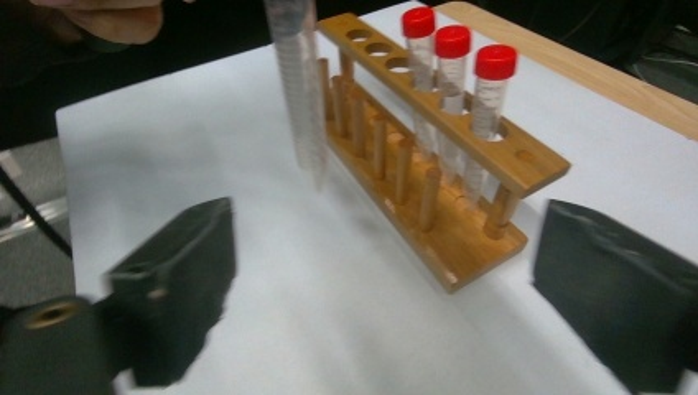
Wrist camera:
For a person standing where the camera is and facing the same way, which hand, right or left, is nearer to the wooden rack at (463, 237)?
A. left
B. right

B

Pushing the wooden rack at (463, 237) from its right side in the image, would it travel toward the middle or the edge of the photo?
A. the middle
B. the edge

A

